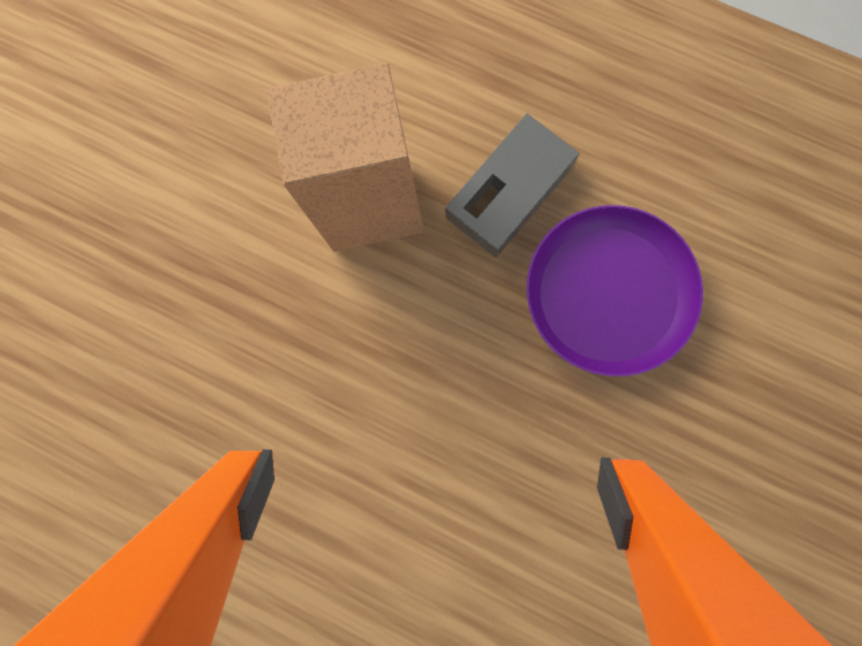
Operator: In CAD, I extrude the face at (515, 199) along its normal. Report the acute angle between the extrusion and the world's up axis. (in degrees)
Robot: 0°.
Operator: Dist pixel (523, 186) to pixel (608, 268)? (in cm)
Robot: 7cm.
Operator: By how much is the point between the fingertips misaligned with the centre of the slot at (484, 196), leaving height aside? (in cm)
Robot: 15cm.
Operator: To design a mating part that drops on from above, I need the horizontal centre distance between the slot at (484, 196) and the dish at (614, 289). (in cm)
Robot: 10cm.
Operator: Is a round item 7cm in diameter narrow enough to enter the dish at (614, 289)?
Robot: Yes.
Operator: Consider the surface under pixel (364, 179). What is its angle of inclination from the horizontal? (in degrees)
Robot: 90°.
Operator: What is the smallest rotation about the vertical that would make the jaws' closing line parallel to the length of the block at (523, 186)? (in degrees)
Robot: 51°.
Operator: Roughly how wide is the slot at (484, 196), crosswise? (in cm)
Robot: 1cm.
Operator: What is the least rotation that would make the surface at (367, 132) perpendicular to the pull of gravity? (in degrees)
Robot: 0°.
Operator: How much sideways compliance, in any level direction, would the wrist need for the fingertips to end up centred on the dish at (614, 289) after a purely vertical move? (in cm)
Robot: 13cm.
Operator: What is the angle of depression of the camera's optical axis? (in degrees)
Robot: 81°.
